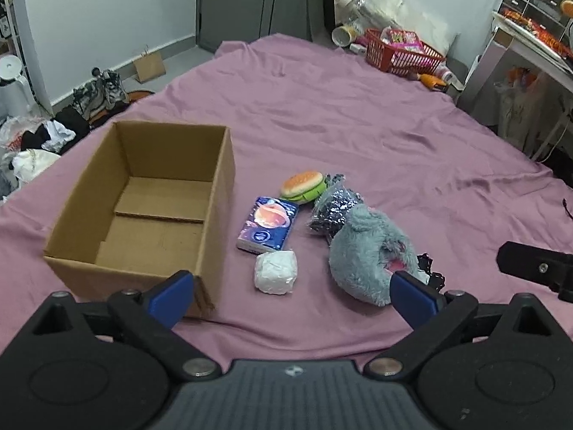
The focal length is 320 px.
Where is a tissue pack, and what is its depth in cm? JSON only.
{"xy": [266, 228], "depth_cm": 33.8}
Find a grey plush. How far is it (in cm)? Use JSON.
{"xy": [368, 240], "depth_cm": 27.9}
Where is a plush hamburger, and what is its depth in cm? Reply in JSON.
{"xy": [304, 187], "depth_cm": 36.8}
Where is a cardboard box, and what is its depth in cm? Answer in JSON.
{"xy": [145, 212], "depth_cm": 35.0}
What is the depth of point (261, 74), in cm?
56.2
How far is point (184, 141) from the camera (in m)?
0.35
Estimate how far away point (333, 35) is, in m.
0.81
